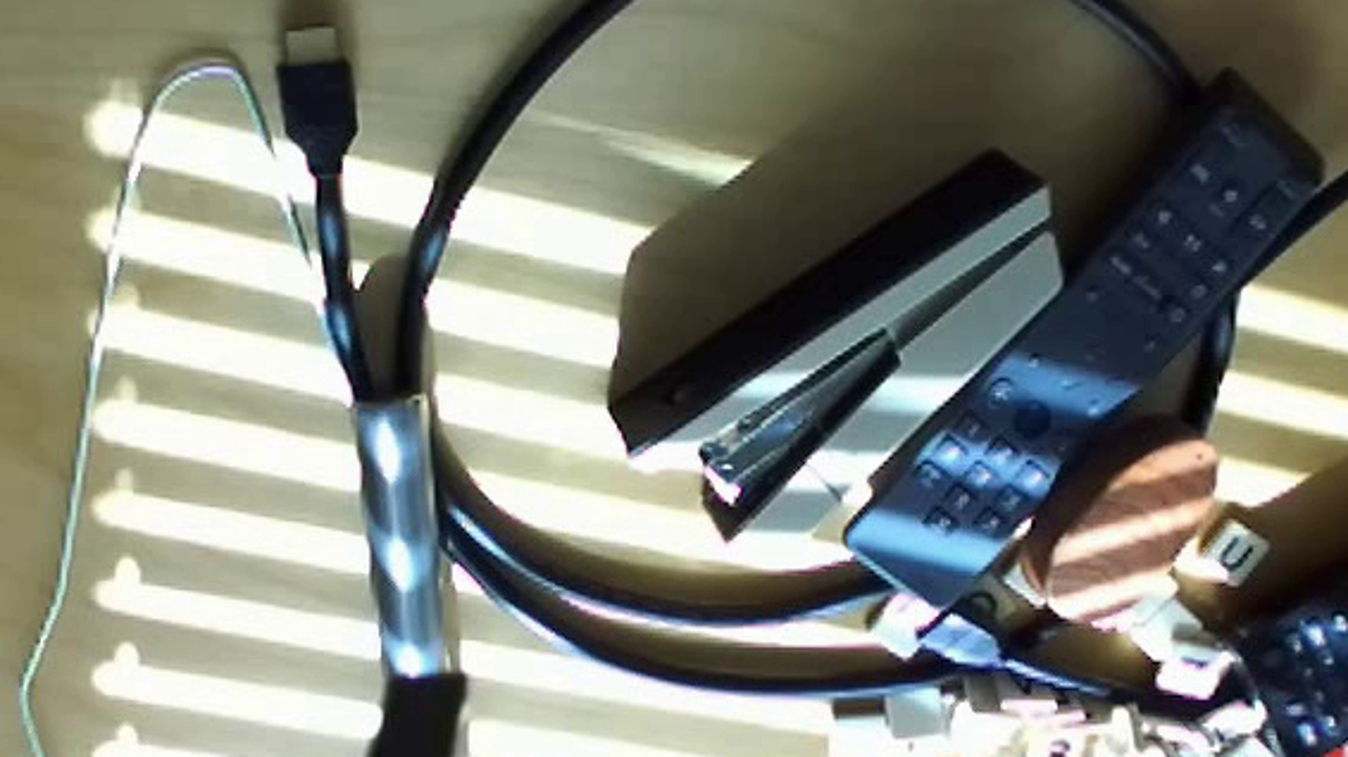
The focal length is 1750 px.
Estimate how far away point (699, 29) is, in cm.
49.5
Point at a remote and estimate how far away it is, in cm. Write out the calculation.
Position in the image: (963, 484)
Edges: (886, 579), (1280, 121)
Size in pixels = sqrt((1280 - 886)**2 + (579 - 121)**2) = 604 px
Physical size ~ 17.7 cm
Depth = focal length * physical size / size in pixels = 1750 * 17.7 / 604 = 51.3 cm
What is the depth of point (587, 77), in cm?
49.6
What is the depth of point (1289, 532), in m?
0.586
